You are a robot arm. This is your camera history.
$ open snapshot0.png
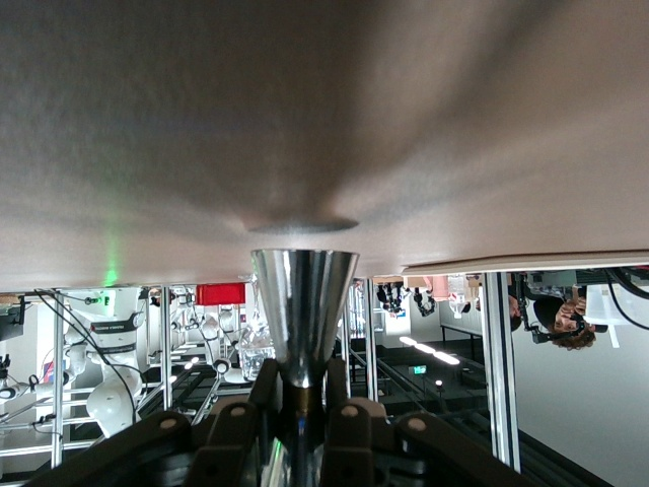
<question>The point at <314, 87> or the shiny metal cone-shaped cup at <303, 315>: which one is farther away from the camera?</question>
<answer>shiny metal cone-shaped cup at <303, 315></answer>
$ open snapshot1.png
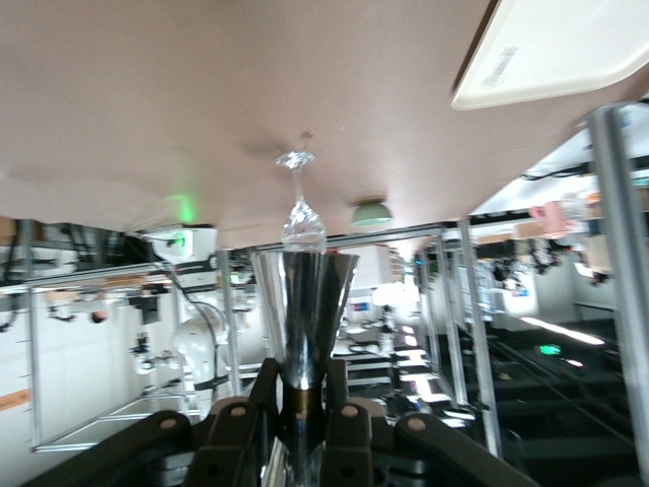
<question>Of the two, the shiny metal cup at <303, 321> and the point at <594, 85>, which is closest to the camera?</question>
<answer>shiny metal cup at <303, 321></answer>
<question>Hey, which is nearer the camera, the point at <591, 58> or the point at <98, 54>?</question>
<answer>point at <98, 54></answer>
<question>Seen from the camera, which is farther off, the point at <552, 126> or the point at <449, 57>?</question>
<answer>point at <552, 126></answer>
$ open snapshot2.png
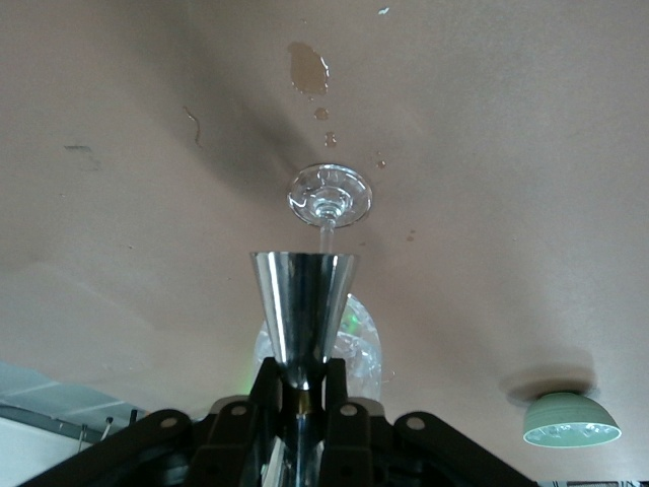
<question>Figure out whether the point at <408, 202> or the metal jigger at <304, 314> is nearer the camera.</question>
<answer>metal jigger at <304, 314></answer>
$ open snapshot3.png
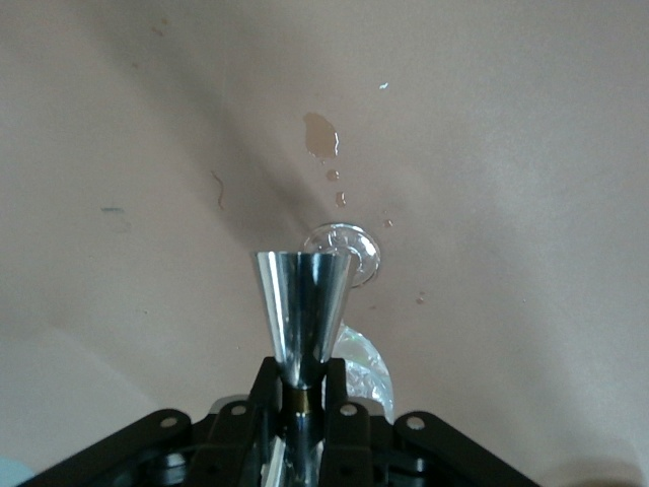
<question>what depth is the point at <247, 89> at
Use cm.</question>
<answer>27.1</answer>
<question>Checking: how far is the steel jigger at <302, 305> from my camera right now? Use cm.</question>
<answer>12.8</answer>
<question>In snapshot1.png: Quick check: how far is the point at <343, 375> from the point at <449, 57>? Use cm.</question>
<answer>40.0</answer>
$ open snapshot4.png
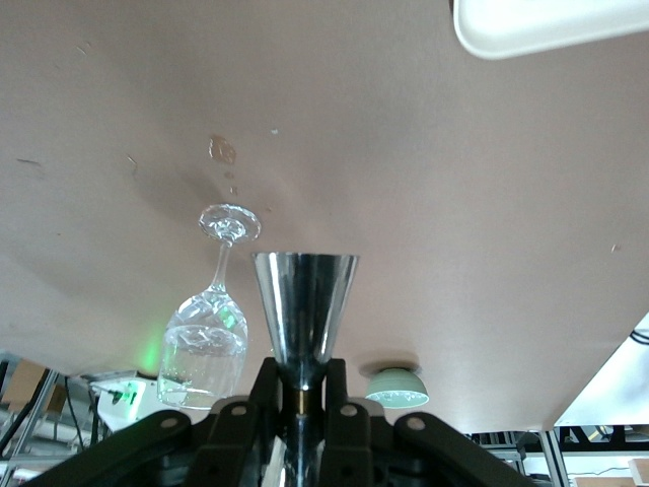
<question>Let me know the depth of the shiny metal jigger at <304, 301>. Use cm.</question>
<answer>12.6</answer>
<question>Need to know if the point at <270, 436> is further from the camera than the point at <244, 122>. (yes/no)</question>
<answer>no</answer>
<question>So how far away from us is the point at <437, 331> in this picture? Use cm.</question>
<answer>67.2</answer>
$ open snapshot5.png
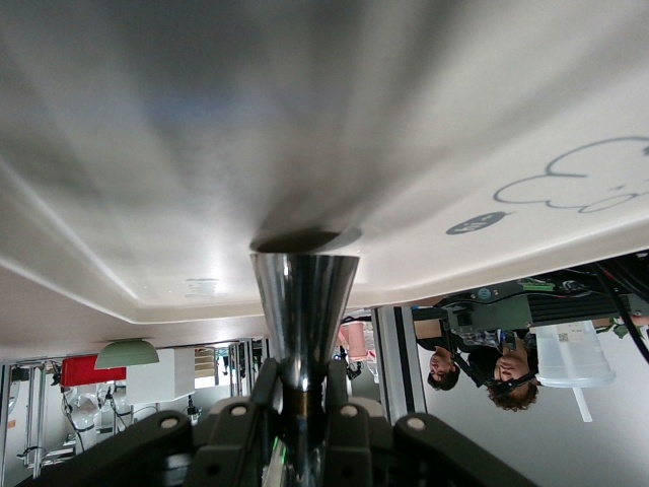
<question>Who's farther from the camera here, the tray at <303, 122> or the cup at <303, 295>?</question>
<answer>cup</answer>
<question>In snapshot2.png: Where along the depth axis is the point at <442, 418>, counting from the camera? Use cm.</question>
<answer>74.2</answer>
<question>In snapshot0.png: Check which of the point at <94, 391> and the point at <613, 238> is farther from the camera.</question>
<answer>point at <94, 391></answer>
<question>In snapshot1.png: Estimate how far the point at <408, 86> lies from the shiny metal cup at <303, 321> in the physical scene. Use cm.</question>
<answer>43.3</answer>
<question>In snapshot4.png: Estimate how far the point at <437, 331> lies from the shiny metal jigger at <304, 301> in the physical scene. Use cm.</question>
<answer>59.4</answer>
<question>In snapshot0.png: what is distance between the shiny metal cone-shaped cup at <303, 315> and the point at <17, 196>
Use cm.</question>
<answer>8.0</answer>
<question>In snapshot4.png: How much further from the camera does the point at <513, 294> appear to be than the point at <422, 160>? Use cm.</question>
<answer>20.1</answer>
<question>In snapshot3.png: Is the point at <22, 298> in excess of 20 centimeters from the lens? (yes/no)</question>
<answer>yes</answer>
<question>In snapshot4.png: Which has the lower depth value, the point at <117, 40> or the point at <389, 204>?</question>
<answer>point at <117, 40></answer>
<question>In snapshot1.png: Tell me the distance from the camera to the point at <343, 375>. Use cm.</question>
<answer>14.6</answer>
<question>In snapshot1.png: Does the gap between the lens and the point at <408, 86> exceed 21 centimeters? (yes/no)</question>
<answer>yes</answer>
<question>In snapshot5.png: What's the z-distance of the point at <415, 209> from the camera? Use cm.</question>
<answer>12.2</answer>
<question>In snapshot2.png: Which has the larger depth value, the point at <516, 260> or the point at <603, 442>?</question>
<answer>point at <603, 442></answer>
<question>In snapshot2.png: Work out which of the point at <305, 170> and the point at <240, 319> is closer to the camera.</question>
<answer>point at <305, 170></answer>
